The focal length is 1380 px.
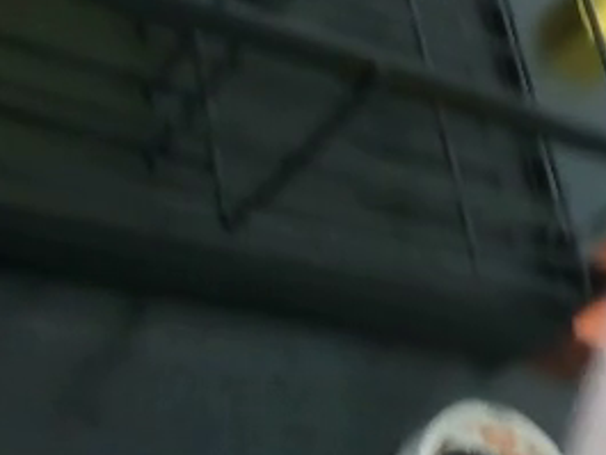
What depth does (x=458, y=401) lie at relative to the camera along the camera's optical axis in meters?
0.586

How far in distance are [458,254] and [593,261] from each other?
7.9cm

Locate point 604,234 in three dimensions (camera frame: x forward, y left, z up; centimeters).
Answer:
(72.2, -15.8, -0.3)

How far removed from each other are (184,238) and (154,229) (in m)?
0.012

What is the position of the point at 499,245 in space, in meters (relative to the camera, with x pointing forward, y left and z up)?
(0.645, -0.092, -0.008)

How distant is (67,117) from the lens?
533 millimetres

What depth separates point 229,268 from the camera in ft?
1.780

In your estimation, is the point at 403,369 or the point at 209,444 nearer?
the point at 209,444

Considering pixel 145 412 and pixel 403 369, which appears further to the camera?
pixel 403 369

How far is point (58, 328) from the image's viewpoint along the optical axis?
1.619 ft

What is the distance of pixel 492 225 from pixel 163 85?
0.573 ft

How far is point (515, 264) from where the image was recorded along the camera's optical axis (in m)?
0.645

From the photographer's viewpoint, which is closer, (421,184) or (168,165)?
(168,165)

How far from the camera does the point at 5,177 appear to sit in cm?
49.9

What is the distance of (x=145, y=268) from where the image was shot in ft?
1.724

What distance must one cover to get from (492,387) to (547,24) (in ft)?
0.908

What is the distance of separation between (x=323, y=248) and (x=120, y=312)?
0.331 ft

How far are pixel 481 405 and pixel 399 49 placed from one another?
8.34 inches

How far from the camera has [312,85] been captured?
2.069ft

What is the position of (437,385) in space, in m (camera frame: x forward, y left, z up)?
(0.585, -0.058, -0.067)

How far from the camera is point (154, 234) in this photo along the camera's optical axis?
1.713 feet
